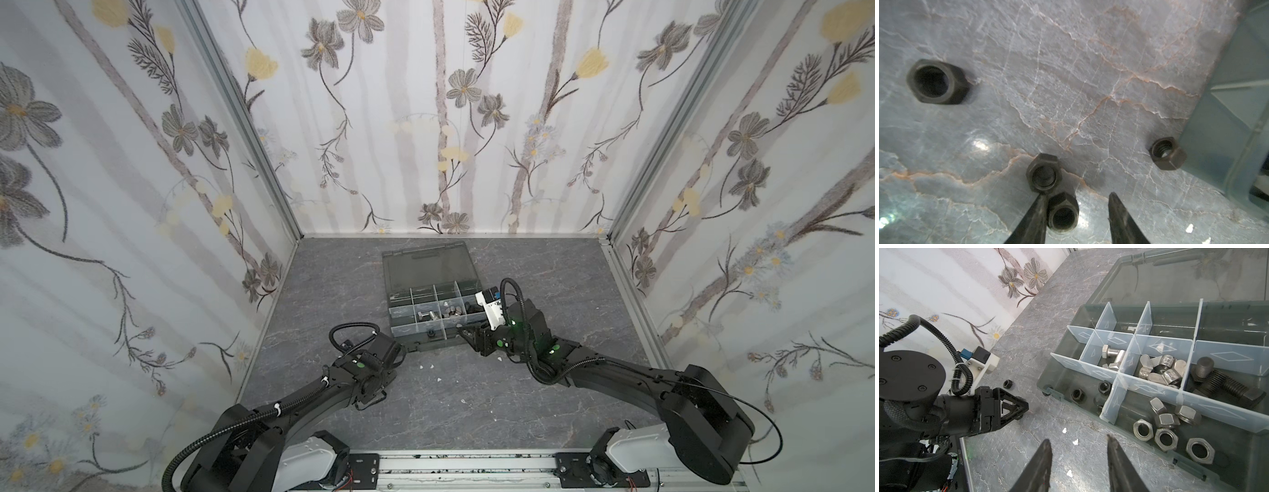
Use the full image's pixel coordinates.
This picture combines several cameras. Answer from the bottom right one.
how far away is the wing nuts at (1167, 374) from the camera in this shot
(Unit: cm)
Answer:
20.0 centimeters
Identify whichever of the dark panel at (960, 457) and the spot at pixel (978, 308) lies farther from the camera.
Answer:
the spot at pixel (978, 308)
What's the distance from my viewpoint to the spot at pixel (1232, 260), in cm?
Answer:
25.0 centimeters
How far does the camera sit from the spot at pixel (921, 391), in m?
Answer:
0.158 meters
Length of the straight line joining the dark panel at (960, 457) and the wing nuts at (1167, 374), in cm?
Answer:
47.0 centimeters
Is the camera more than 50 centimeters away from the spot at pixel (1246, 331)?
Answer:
nope
